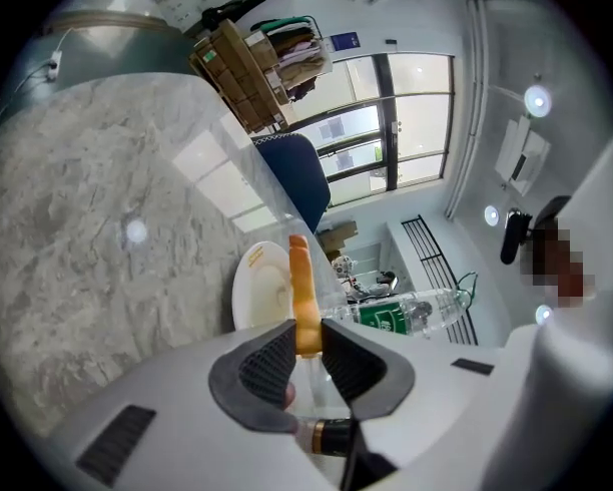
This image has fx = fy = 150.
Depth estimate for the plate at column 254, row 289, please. 0.13 m
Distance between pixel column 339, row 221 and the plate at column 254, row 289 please 4.18 m
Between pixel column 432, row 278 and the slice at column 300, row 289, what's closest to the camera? The slice at column 300, row 289
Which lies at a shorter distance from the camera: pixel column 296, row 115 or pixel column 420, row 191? Pixel column 296, row 115
